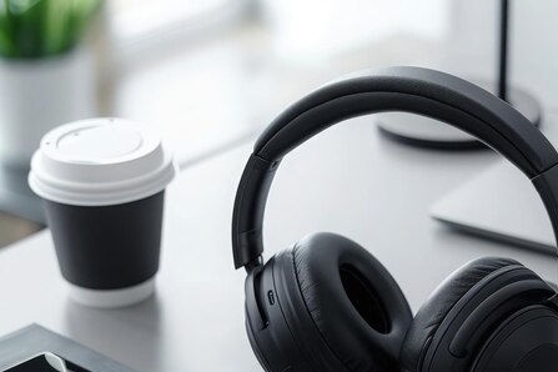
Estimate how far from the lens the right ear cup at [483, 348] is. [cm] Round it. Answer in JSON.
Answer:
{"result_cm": 85}
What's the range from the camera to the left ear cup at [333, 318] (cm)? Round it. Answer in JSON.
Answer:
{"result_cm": 87}
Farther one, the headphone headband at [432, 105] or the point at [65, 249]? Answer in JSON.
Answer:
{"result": "point at [65, 249]"}
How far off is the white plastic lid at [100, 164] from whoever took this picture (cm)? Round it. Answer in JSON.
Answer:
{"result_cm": 97}
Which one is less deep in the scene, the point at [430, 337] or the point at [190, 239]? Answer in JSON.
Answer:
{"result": "point at [430, 337]"}
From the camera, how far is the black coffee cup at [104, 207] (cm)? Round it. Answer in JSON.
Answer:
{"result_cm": 98}
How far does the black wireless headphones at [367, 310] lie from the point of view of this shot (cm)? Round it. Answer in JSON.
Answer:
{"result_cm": 92}
